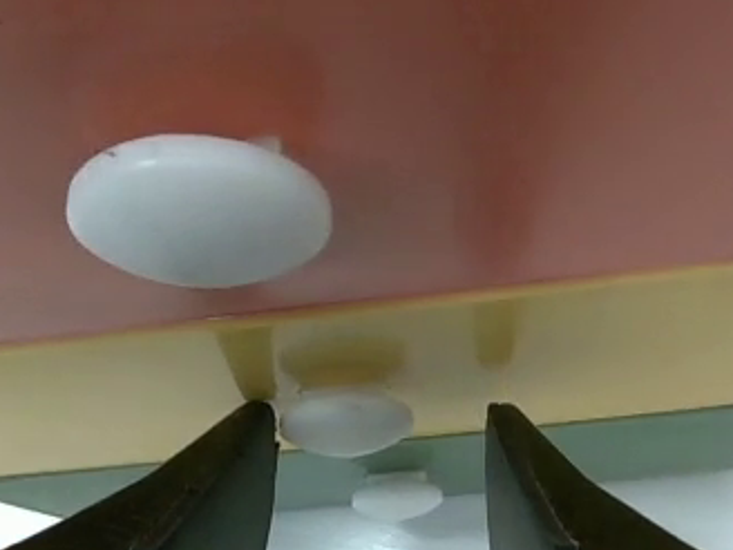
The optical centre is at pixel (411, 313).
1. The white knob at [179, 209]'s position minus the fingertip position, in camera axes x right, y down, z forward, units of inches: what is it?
[-0.6, -1.1, -2.8]
